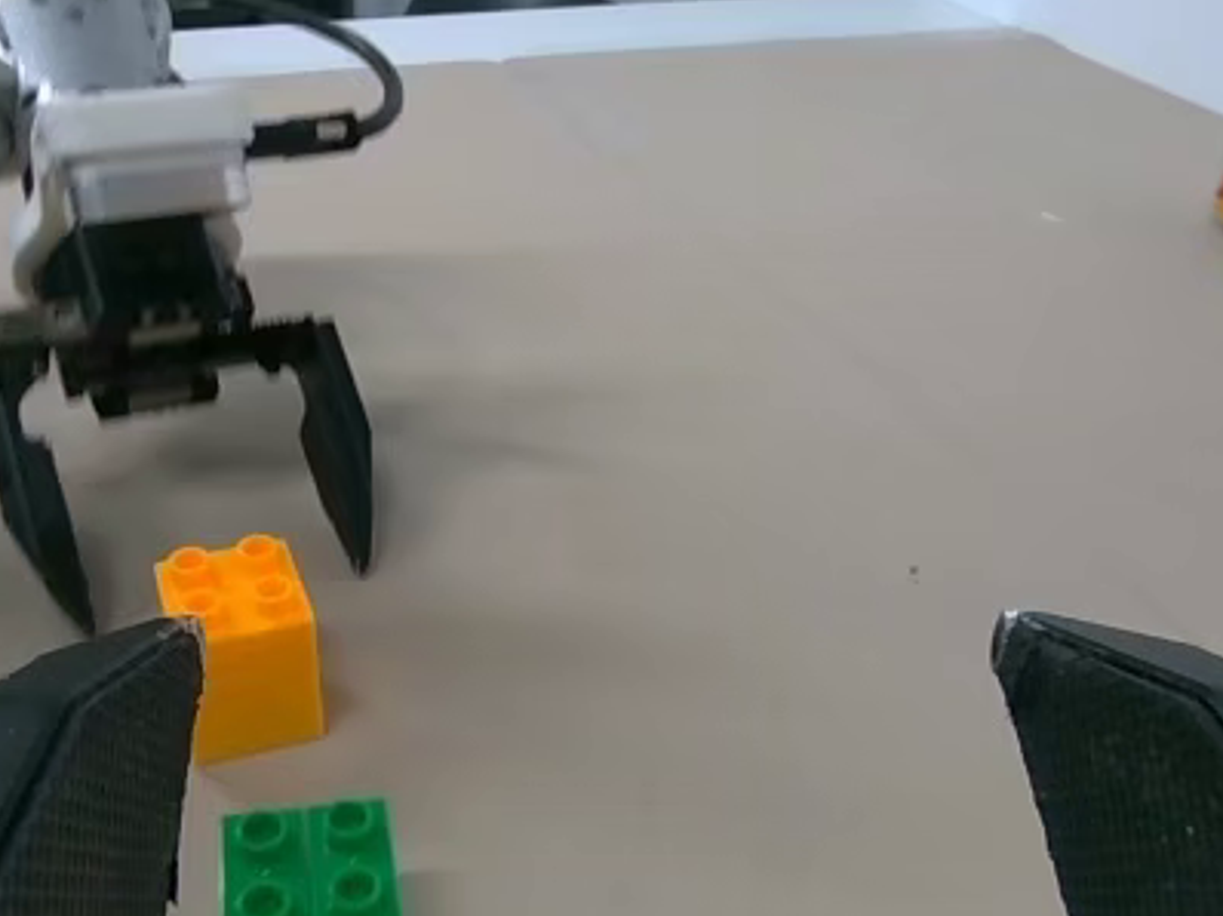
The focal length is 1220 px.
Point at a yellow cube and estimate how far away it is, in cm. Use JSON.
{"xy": [244, 591], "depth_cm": 27.1}
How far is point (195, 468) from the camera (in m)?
0.368
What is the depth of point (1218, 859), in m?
0.072
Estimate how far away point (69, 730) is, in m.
0.073
